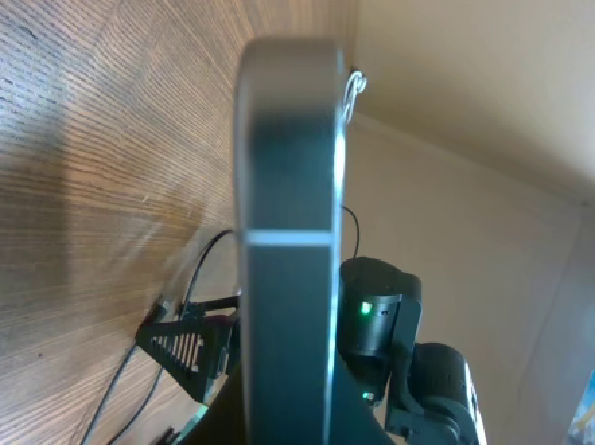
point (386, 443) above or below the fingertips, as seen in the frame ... below
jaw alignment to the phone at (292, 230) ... right by 0 centimetres, up by 5 centimetres
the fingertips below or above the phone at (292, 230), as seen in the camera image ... below
